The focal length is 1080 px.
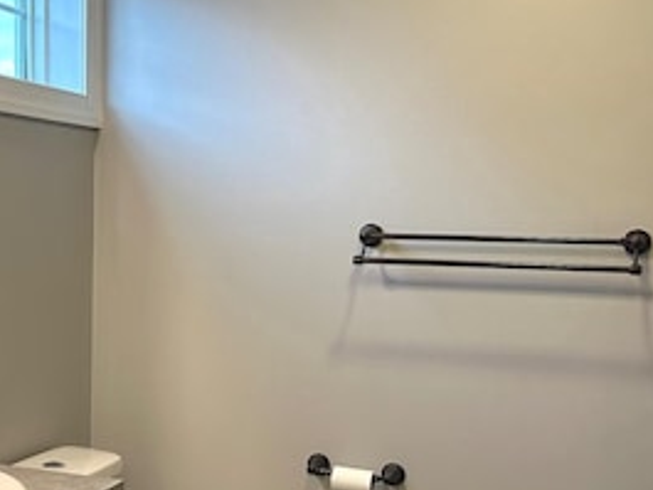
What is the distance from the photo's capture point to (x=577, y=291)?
266 cm

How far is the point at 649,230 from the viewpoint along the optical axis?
2621 millimetres

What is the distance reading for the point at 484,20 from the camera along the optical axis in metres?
2.70

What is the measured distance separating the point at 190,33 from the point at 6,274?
0.83 metres

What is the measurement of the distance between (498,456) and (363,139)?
0.85m

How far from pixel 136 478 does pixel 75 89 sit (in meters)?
1.09

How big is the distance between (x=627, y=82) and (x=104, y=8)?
1.33m

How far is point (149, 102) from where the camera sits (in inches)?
115

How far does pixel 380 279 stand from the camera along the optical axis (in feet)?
9.07

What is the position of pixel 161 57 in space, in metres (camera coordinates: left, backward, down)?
(0.44, -2.90, -0.50)

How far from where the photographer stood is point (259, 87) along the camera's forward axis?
2.83 m

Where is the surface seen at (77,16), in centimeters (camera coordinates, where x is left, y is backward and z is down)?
(66, -285, -61)

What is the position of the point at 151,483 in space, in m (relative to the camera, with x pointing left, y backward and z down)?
(0.49, -2.95, 0.67)

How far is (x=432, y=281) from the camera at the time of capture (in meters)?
2.73

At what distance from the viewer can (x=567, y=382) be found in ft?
8.76

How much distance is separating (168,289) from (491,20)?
1.05 m

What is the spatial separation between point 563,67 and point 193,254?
1017 millimetres

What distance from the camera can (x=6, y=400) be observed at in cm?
252
